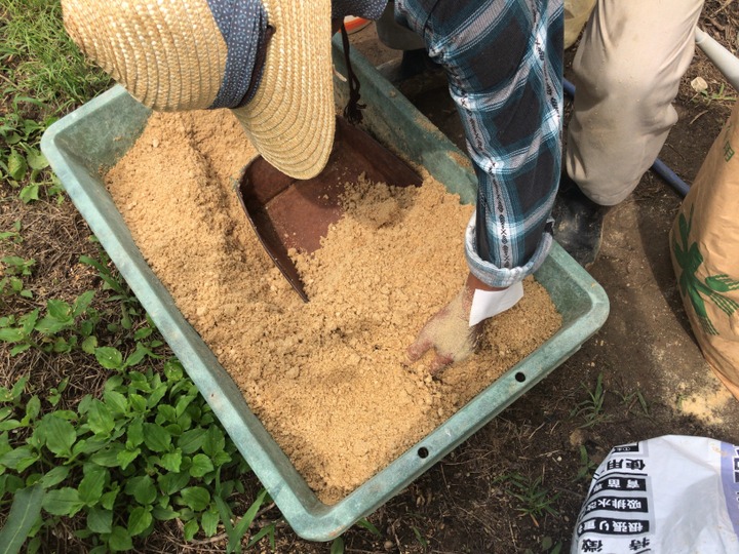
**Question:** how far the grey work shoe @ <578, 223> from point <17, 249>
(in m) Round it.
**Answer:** 1.0

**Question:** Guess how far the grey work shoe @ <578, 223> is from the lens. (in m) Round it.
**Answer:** 1.5

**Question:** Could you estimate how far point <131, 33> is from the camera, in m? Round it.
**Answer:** 0.9

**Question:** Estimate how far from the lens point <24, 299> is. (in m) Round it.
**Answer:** 1.5

